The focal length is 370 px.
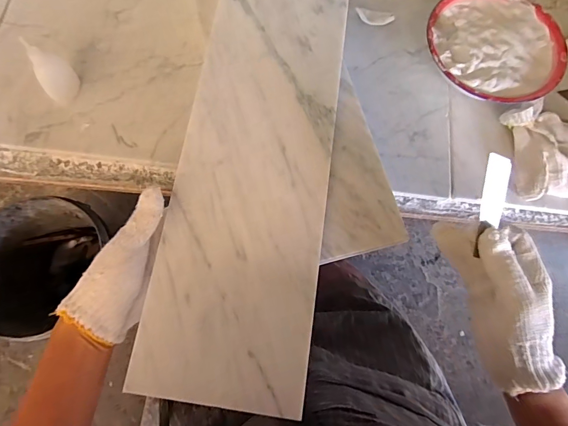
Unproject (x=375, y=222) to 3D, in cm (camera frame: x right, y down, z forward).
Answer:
(9.1, 0.9, 37.0)

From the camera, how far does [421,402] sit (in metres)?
0.405

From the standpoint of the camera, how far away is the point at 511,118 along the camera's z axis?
44.3cm

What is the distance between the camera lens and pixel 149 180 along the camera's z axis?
444 mm

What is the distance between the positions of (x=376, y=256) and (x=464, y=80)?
2.769 ft

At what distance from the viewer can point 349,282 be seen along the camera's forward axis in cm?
61.1

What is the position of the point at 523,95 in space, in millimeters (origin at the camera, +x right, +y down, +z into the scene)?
(284, -140, 434)

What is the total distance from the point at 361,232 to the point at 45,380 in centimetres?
30.0

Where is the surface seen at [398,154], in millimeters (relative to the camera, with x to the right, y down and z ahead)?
(143, -73, 458)

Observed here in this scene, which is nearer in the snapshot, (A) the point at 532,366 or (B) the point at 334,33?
(A) the point at 532,366

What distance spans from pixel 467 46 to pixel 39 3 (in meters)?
0.579

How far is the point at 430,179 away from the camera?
0.445 m

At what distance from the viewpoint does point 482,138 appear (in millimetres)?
464

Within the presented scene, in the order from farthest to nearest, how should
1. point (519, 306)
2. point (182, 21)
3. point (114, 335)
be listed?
point (182, 21)
point (114, 335)
point (519, 306)

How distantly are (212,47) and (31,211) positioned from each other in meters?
0.799

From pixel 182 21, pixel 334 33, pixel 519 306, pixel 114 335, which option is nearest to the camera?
pixel 519 306

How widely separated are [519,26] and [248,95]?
36.2 cm

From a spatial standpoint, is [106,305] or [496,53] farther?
[496,53]

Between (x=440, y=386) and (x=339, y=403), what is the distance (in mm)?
166

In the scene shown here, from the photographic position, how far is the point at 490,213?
310 mm

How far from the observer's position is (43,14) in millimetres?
484

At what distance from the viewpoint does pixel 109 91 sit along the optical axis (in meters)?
0.458

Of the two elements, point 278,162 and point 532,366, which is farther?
point 278,162
